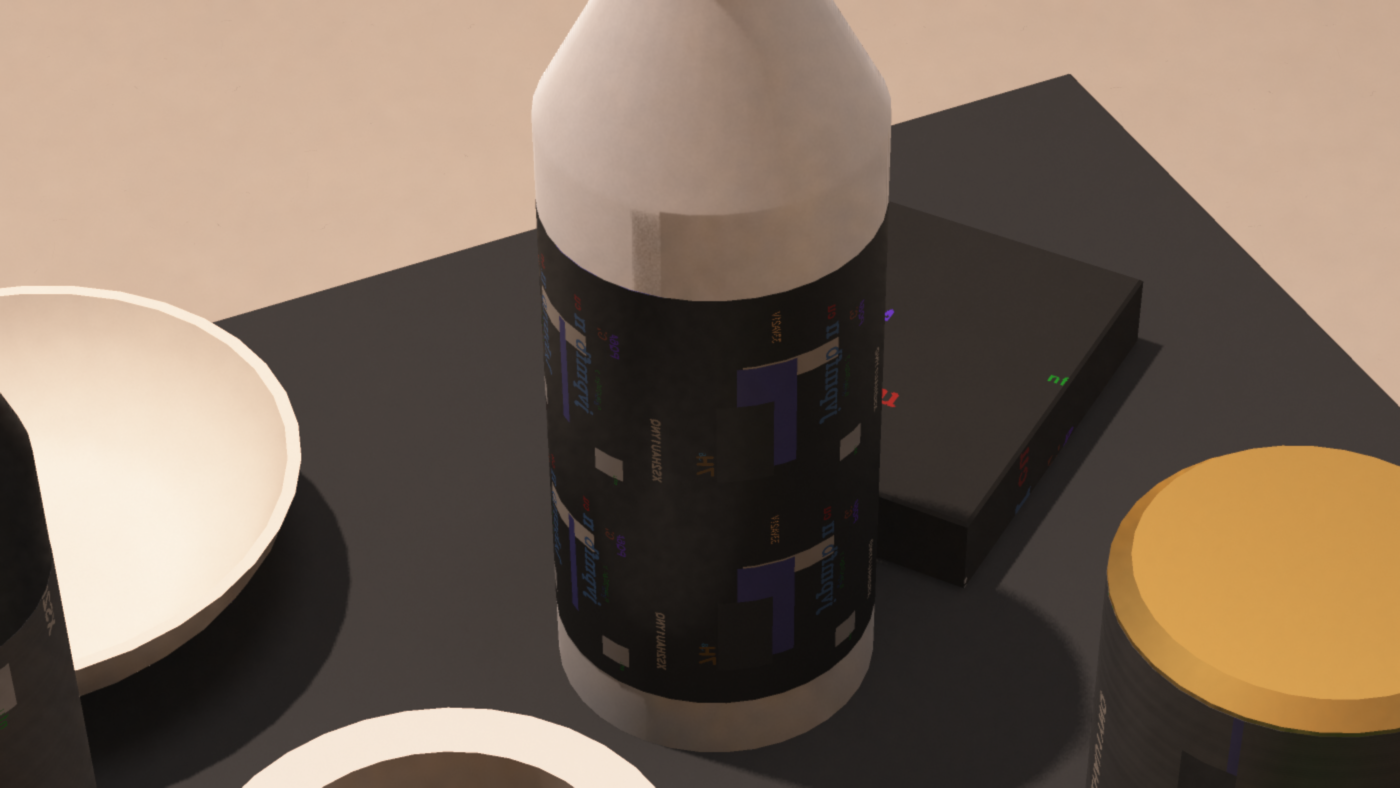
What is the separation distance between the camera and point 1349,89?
203.8cm

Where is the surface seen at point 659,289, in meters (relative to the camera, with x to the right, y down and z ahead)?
(-0.008, -0.020, 0.620)

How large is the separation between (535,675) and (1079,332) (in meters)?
0.16

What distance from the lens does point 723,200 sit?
606 millimetres

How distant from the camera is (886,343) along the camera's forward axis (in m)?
0.77

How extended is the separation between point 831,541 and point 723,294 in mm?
76

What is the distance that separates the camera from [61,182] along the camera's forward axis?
1977 mm

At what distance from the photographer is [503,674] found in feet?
2.36

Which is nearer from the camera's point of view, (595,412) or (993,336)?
(595,412)

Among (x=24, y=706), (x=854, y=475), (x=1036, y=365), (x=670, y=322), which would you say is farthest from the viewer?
(x=1036, y=365)

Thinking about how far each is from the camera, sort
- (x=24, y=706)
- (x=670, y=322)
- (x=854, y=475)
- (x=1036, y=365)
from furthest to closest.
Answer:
(x=1036, y=365)
(x=854, y=475)
(x=670, y=322)
(x=24, y=706)

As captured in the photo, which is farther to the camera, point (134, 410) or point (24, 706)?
point (134, 410)

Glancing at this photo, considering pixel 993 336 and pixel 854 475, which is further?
pixel 993 336

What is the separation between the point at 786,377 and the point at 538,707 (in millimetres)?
116

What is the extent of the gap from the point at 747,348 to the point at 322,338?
8.16 inches

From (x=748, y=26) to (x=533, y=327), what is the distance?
0.22 metres

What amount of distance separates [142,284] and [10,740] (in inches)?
52.96

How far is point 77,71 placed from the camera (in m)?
2.07

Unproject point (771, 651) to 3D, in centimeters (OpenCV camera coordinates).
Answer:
(1.5, 5.4, 68.3)

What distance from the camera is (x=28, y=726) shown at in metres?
0.58

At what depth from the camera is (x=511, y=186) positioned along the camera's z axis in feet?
6.46

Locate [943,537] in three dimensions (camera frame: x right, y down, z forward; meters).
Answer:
(0.054, 0.032, 0.730)

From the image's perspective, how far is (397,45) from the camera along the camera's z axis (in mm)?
2085
